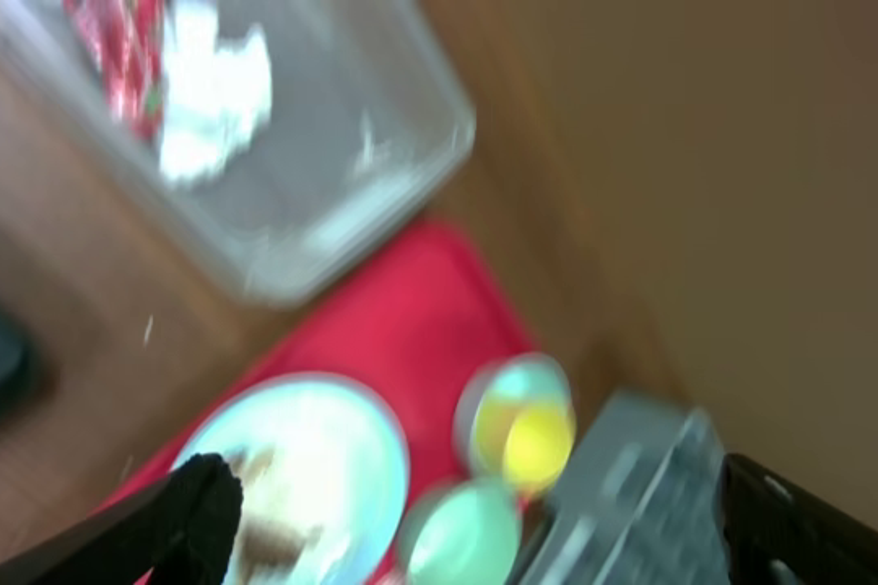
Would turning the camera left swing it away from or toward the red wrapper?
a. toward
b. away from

a. toward

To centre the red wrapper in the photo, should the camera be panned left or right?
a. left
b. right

a. left

